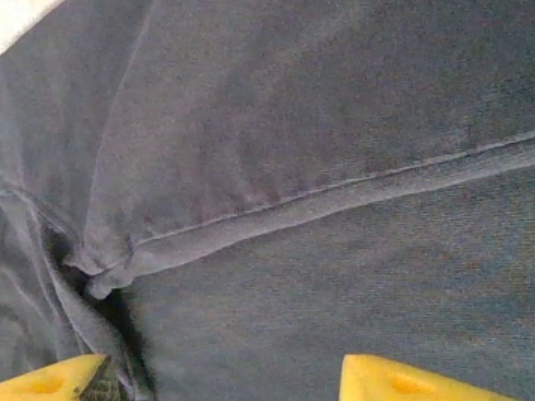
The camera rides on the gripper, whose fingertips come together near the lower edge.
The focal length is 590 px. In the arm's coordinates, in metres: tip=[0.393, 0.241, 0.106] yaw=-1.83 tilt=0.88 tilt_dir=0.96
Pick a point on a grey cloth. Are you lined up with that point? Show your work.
Grey cloth: at (429, 8)
Spot straight below the gripper: (492, 252)
Gap right in the picture ~ -0.021 m
Gap up in the picture ~ 0.064 m
Picture right, in the arm's axes = (cos(yaw), sin(yaw)) = (cos(-1.83), sin(-1.83)) = (-0.256, -0.967)
Picture up, in the arm's axes = (-sin(yaw), cos(yaw)) = (0.967, -0.256)
Move = gap right * picture right + gap up * picture up = -0.021 * (-0.256, -0.967) + 0.064 * (0.967, -0.256) = (0.067, 0.004) m
Goal = tip + move = (0.393, 0.241) + (0.067, 0.004) = (0.460, 0.245) m
Distance to move = sqrt(0.067**2 + 0.004**2) = 0.067 m
Lined up (within 0.02 m)? 0.067 >= 0.02, so no
